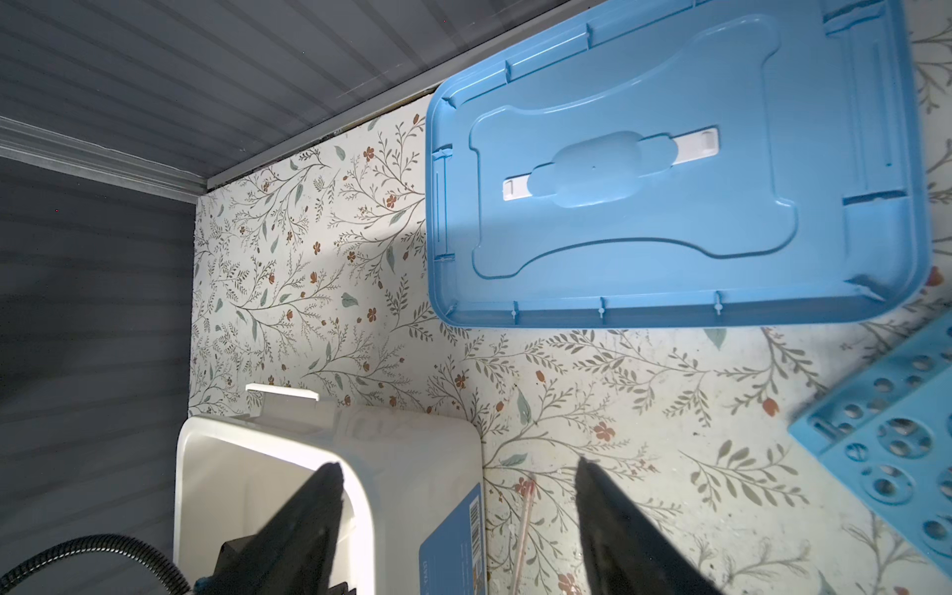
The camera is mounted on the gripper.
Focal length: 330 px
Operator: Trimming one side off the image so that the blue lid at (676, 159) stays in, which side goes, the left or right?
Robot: Left
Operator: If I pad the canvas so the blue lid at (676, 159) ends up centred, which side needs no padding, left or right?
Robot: Left
